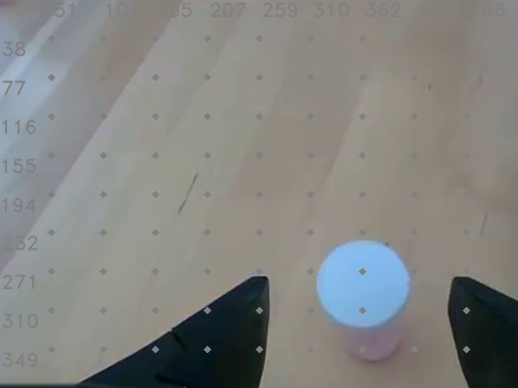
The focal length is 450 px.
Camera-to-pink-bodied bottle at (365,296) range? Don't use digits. Thirteen centimetres
